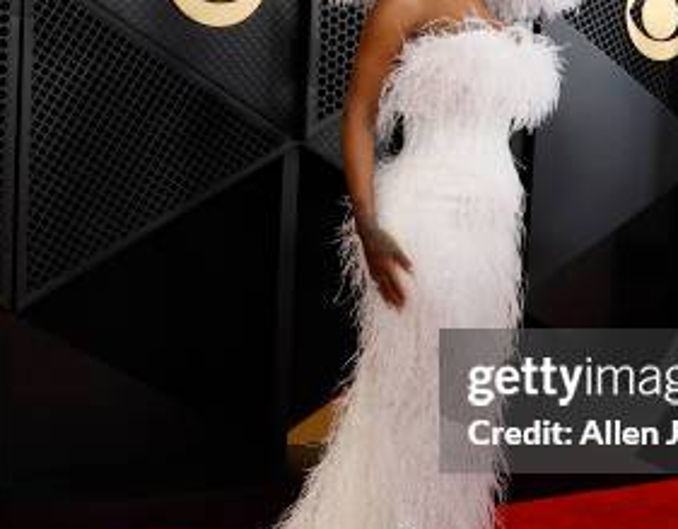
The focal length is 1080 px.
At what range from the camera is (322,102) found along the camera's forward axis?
9.80 feet

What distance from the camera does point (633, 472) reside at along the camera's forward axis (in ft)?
11.2

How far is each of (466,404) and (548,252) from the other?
1.32 m

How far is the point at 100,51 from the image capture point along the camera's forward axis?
8.94 feet

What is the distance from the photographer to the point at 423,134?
2115mm

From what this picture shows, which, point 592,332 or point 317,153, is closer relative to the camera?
point 317,153

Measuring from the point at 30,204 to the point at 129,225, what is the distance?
0.26 m

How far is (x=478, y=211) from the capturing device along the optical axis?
6.90 ft

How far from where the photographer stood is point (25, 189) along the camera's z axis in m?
2.66

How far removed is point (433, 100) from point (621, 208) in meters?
1.59

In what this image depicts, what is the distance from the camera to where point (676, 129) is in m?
3.57

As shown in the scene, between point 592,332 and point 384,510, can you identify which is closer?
point 384,510

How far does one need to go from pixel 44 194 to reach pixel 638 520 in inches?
72.5

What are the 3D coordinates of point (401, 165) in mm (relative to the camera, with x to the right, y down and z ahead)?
(124, -197, 2136)

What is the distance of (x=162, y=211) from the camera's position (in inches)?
112

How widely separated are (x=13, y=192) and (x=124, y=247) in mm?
322

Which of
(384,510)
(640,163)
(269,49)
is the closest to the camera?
(384,510)

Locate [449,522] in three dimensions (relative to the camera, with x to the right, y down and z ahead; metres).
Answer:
(0.22, 0.51, 2.17)

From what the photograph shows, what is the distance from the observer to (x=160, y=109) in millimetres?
2817

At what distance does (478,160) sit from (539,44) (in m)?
0.27

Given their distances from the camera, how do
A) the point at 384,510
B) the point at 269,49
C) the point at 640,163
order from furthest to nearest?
the point at 640,163, the point at 269,49, the point at 384,510

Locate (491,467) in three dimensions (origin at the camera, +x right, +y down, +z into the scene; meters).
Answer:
(0.31, 0.41, 2.23)
